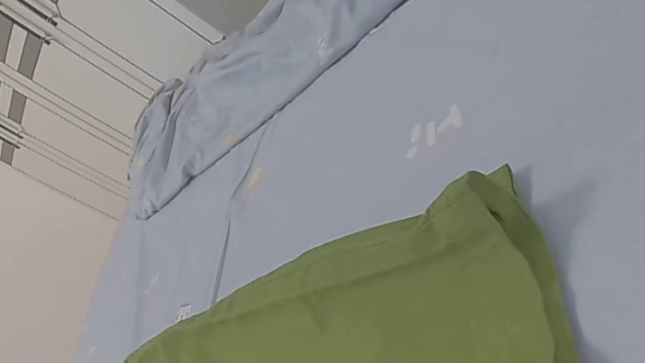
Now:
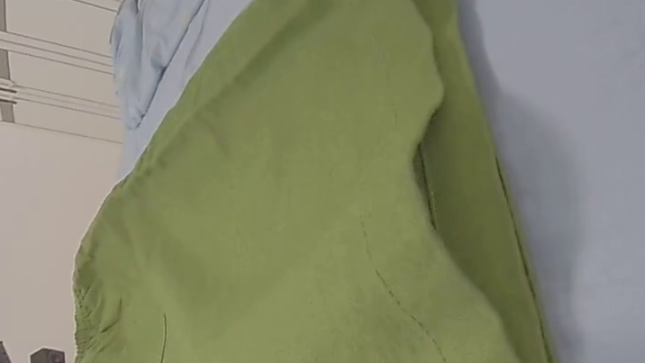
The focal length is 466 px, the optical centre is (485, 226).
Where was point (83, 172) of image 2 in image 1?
[63, 236]
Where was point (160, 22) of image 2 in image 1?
[201, 136]
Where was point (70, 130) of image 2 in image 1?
[63, 192]
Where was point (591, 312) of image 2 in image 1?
out of view
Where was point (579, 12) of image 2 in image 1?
out of view
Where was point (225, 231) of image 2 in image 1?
out of view
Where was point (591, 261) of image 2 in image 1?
out of view
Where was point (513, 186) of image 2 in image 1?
out of view
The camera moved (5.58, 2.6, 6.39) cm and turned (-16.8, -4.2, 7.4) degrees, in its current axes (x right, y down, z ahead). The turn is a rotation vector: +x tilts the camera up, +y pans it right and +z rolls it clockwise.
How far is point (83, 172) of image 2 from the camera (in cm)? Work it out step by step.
Same point in image 1: (63, 236)
Lens distortion: too large to triangulate
Depth ≈ 200.8 cm
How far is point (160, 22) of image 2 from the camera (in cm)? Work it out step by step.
Same point in image 1: (201, 136)
Lens distortion: too large to triangulate
Depth ≈ 61.2 cm
